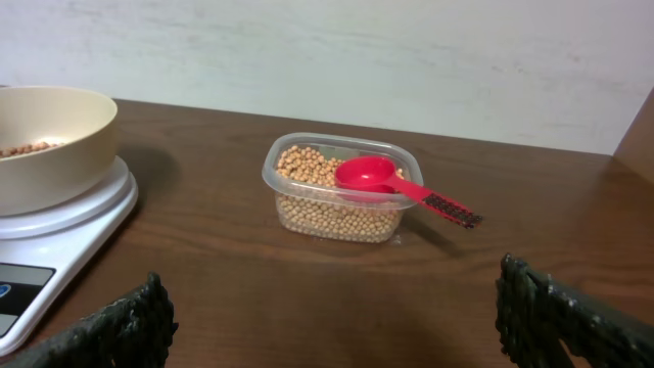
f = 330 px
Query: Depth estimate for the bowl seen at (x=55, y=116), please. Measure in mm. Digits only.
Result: 354
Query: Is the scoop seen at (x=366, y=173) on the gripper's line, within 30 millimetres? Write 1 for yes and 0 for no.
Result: 0
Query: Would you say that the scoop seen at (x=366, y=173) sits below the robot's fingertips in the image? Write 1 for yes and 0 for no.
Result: 0
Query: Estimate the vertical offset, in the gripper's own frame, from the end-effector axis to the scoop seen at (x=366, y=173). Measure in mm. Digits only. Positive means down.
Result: 61
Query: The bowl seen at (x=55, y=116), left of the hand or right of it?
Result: left
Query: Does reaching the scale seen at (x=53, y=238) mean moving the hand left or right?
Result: left
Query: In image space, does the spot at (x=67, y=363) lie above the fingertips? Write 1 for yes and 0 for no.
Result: 0
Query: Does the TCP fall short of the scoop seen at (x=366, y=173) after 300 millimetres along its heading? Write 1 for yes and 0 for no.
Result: 0
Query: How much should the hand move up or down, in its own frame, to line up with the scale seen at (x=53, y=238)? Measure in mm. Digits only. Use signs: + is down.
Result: 89
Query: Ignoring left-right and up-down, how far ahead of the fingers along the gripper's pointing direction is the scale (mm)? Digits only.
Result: 162
